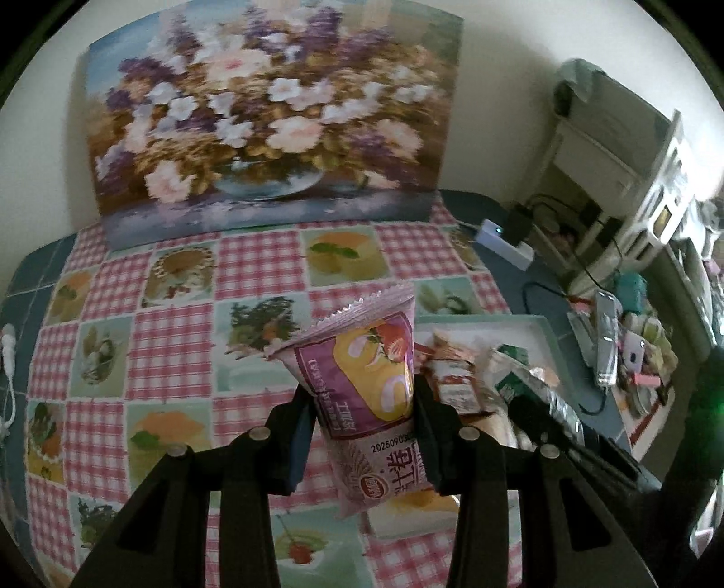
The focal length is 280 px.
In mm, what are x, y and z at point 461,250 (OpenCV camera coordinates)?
(172, -101, 441)

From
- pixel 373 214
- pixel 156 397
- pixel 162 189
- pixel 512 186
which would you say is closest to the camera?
pixel 156 397

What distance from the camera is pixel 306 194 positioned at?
0.389 m

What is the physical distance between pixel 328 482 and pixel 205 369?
175mm

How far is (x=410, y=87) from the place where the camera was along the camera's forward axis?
30.6cm

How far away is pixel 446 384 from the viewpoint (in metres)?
0.226

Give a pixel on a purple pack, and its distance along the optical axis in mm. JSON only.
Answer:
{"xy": [362, 389], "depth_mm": 95}

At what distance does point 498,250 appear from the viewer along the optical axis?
17.81 inches

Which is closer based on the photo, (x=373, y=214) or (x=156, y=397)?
(x=156, y=397)

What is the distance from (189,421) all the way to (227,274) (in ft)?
0.644

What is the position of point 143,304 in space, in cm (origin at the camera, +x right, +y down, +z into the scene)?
(-29.5, -0.8, 29.3)

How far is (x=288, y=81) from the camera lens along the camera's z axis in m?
0.267

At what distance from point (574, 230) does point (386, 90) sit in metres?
0.720

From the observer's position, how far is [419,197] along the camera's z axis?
43.8 cm

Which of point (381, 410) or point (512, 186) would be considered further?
point (512, 186)

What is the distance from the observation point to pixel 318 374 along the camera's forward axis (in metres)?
0.095

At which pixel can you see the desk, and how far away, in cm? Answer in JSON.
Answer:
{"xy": [172, 335], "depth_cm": 28.0}

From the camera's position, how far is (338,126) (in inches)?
13.06

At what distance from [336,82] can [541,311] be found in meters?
0.472
